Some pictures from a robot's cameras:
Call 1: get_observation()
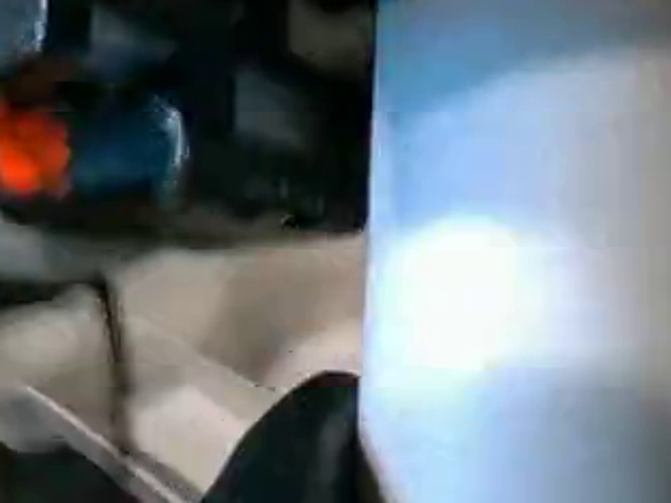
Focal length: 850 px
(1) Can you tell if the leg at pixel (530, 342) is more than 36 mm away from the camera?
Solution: yes
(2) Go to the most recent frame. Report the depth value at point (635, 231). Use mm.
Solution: 83 mm
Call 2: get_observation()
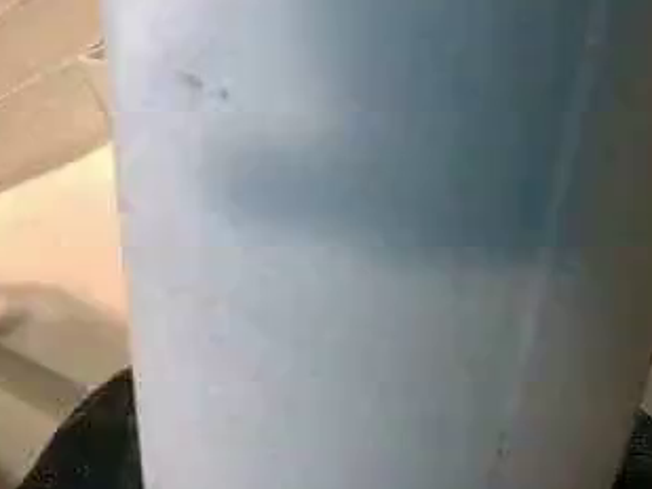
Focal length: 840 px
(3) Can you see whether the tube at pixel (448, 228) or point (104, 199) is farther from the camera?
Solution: point (104, 199)
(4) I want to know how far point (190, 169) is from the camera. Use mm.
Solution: 54 mm
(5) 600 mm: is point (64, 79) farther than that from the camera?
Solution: no
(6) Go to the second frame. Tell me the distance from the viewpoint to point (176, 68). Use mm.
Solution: 52 mm
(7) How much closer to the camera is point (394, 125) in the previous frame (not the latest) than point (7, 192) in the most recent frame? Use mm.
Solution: 278 mm
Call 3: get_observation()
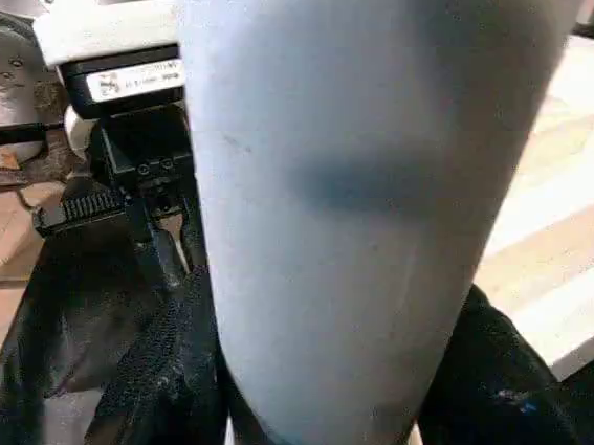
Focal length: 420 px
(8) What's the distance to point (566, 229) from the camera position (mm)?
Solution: 231 mm
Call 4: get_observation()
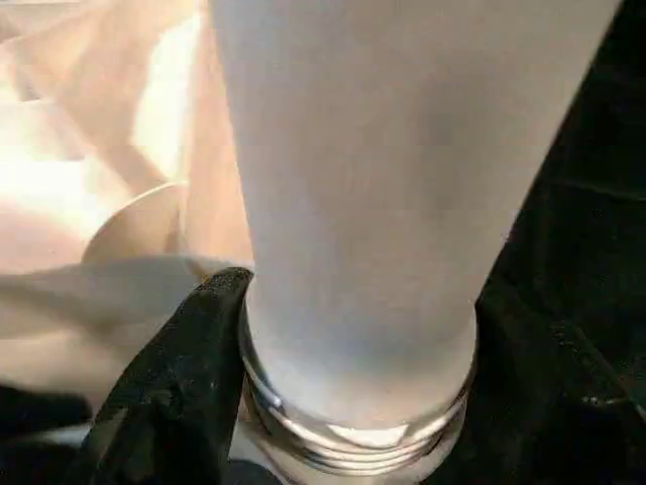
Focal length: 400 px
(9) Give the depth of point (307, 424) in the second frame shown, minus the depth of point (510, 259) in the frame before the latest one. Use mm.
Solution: -156 mm
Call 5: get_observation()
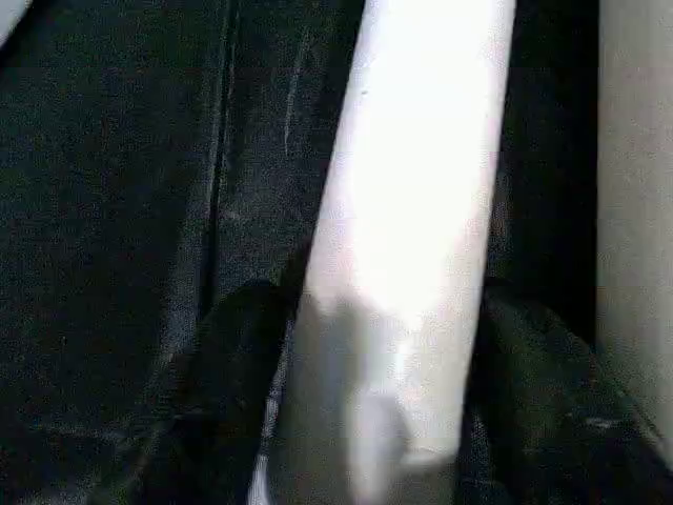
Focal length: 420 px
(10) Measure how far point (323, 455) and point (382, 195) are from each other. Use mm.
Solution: 52 mm
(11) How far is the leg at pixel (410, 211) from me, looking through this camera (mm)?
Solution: 84 mm
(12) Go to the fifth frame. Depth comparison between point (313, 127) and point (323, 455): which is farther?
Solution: point (313, 127)
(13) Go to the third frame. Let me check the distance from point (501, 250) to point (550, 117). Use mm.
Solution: 190 mm
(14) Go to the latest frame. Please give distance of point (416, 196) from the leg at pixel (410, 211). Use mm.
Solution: 3 mm
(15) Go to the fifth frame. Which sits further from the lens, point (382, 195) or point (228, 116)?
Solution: point (228, 116)
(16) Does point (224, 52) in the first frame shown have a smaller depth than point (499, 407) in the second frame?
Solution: no
